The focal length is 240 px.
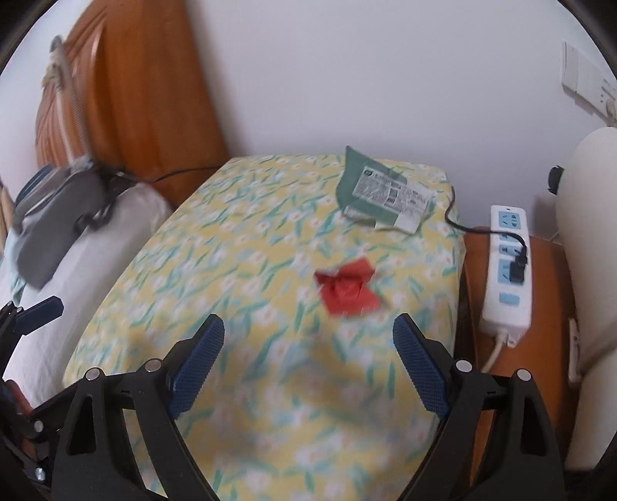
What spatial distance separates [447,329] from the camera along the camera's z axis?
0.535 feet

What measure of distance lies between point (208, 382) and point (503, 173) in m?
0.498

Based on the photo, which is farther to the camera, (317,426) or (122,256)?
(122,256)

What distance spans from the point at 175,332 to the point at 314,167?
29.1cm

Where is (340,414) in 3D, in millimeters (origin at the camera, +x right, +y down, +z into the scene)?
(23, 111, 137)

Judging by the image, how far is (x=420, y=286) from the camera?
0.633 feet

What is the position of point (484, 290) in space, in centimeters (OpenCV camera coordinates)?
(21.6, 4.5, 23.0)

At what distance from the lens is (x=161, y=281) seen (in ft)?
0.800

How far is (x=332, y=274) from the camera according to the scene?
6.90 inches

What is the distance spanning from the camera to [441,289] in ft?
0.610

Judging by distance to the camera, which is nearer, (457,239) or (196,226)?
(457,239)

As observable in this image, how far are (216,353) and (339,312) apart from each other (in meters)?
0.105

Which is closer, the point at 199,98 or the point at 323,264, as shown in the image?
the point at 323,264

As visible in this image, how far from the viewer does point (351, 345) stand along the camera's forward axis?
0.171 m

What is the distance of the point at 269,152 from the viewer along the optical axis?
0.434 metres

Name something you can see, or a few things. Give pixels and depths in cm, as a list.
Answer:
- green packet (380, 192): 20.5 cm
- flowered tablecloth (269, 347): 18.0 cm
- red wrapper (347, 289): 18.7 cm
- white power strip (506, 265): 19.6 cm

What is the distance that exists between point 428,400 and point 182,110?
0.470m

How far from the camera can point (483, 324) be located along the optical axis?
0.185 meters
